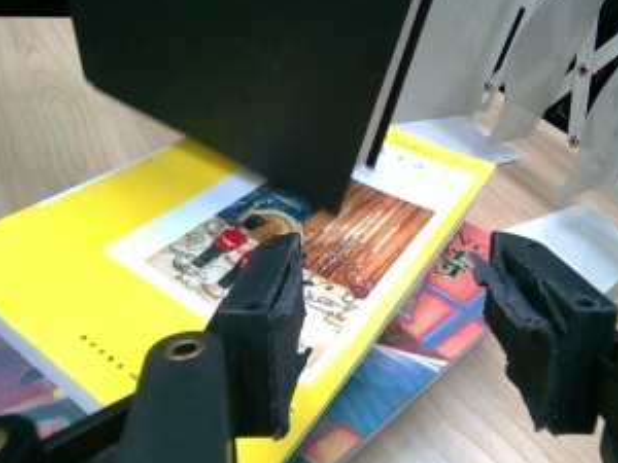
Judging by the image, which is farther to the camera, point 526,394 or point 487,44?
point 487,44

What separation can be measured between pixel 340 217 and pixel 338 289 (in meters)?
0.046

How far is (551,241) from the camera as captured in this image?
1.069ft

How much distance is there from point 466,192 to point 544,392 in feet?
0.568

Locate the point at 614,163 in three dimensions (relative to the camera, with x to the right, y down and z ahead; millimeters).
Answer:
(258, -57, 351)

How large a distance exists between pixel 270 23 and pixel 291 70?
0.018 metres

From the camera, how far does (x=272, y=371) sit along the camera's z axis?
0.234 feet

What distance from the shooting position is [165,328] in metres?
0.157

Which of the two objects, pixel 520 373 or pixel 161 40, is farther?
pixel 161 40

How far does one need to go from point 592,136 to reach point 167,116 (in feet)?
0.913

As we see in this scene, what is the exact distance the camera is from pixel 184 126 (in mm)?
220

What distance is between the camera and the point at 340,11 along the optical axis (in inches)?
6.07

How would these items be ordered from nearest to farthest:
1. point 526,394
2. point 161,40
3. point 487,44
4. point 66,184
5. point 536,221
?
point 526,394, point 161,40, point 66,184, point 536,221, point 487,44

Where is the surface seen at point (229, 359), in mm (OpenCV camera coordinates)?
(-12, 20, 71)

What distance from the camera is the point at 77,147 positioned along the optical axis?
33.2 centimetres

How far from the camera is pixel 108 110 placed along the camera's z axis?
373 mm

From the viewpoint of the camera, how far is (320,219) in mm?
209

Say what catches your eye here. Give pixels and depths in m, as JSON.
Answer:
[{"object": "yellow book", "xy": [77, 276], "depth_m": 0.169}]
